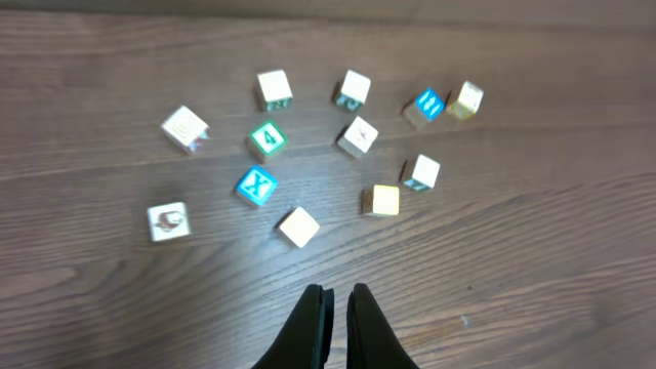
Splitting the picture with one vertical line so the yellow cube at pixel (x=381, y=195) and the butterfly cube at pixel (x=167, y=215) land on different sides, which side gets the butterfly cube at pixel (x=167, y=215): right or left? left
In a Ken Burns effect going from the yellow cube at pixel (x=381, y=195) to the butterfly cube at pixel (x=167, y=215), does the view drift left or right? left
